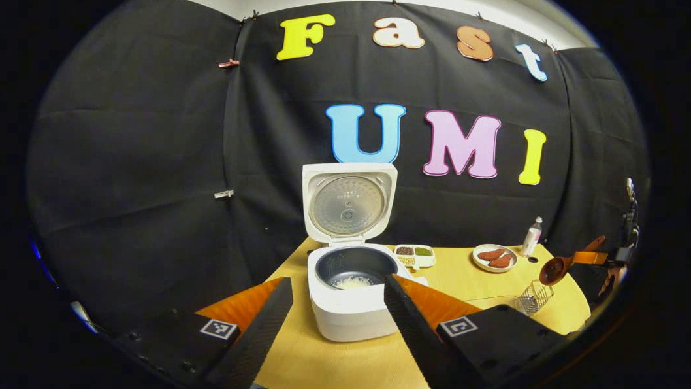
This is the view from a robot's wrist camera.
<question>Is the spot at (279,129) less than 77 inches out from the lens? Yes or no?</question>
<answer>yes</answer>
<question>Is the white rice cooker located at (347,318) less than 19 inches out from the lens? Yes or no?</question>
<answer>yes</answer>
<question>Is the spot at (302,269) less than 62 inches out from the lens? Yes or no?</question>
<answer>yes</answer>
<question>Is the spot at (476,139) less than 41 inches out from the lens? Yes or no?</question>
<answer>yes</answer>
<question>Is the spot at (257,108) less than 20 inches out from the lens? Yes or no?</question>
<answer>no</answer>
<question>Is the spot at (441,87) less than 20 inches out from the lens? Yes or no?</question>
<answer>no</answer>
